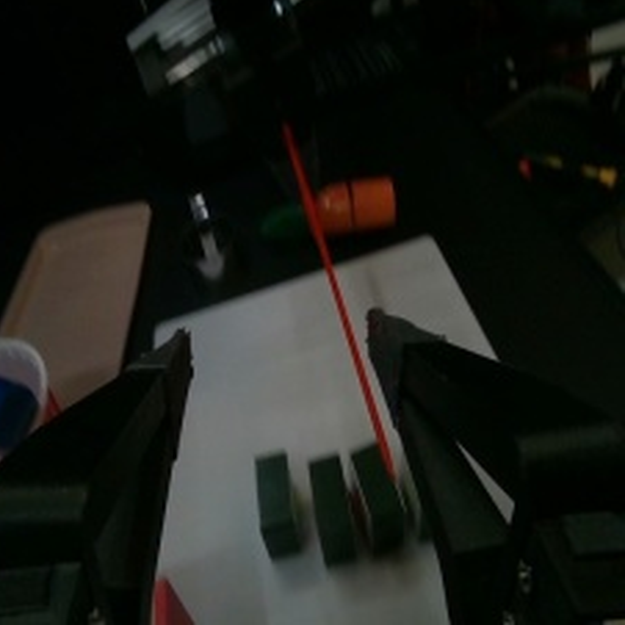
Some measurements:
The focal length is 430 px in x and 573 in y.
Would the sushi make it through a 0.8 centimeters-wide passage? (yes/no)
No.
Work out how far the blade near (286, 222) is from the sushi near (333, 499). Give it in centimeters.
Approx. 22.8 centimeters.
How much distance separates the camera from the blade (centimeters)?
Approx. 42.3 centimeters.
